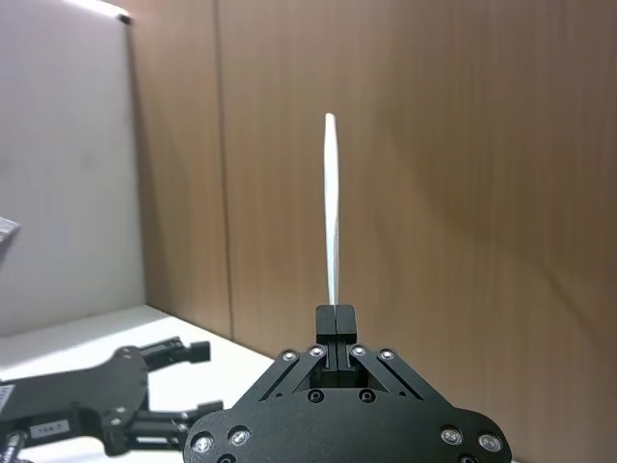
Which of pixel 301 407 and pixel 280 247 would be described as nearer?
pixel 301 407

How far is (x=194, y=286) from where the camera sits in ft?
2.305

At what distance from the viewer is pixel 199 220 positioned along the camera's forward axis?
0.661 metres

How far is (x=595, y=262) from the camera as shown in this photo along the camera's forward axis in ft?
0.923

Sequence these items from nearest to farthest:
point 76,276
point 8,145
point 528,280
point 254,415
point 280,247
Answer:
point 254,415, point 528,280, point 280,247, point 8,145, point 76,276

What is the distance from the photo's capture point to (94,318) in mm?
733

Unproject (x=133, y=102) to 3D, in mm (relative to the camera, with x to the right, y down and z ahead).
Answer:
(-358, -261, 761)

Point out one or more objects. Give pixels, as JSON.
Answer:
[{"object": "straw", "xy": [331, 212]}]

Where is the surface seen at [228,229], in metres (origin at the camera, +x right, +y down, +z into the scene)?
(-0.130, -0.004, 0.606)

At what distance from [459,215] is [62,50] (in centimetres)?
73.9

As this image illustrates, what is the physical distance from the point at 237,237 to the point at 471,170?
1.222 feet

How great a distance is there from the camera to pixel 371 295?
0.428m

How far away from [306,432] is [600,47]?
0.315 meters

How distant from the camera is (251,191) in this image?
55.9 cm

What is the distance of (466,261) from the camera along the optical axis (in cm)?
34.7

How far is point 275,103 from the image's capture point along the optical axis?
50.1cm

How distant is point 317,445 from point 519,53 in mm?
320

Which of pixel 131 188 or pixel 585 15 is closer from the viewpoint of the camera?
pixel 585 15
